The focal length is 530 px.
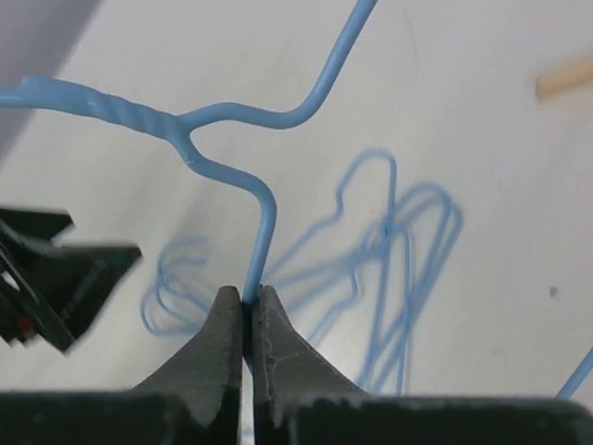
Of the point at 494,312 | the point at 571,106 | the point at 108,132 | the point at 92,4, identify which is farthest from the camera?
the point at 92,4

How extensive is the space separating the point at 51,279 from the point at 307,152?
27.9 centimetres

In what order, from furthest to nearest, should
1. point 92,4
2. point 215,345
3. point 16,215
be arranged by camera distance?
point 92,4
point 16,215
point 215,345

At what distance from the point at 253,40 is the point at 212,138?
0.12m

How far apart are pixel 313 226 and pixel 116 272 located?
199 millimetres

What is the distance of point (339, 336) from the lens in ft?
1.47

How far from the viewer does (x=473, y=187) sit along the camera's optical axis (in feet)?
1.48

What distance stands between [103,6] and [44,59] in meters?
0.13

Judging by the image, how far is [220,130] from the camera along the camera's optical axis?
0.55 metres

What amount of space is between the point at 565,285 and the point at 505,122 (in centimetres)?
14.2

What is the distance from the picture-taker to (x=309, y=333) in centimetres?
45.8

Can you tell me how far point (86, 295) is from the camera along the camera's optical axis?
326 mm

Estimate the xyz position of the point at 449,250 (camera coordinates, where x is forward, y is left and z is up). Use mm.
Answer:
(443, -124, -23)

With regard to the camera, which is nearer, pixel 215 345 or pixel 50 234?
pixel 215 345

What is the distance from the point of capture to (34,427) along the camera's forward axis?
32 millimetres

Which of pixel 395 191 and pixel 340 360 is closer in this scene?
pixel 340 360

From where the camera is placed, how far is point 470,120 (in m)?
0.47

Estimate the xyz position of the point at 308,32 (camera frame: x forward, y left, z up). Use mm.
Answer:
(552, -11, 196)

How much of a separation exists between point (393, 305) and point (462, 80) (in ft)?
0.69

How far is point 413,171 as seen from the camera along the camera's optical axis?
0.47m

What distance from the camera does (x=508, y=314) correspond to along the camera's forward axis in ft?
1.36

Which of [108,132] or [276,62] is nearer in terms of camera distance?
[276,62]

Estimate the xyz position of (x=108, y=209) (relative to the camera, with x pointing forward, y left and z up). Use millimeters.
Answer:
(569, 208, 14)
